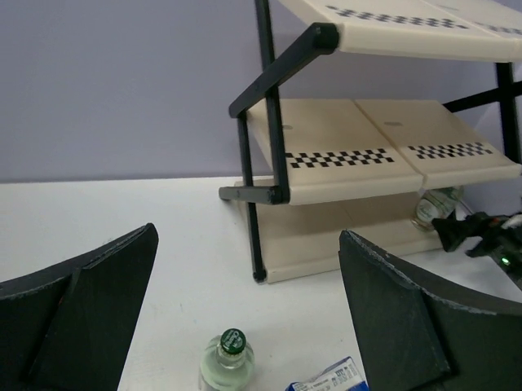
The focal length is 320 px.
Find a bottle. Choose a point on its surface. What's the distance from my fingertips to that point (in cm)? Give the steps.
Where the fingertips would meet: at (247, 235), depth ≈ 14.9 cm
Bottle: at (227, 362), depth ≈ 33.0 cm
Forward = object depth − fingertip depth = 33.0 − 14.9 = 18.1 cm
Right of the fingertips ≈ -2.8 cm
Down from the fingertips ≈ 15.4 cm
Distance = √(forward² + right² + down²) = √(18.1² + (-2.8)² + 15.4²) = 23.9 cm
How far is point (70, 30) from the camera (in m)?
0.491
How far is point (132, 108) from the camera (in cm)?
60.2
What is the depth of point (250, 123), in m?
0.546
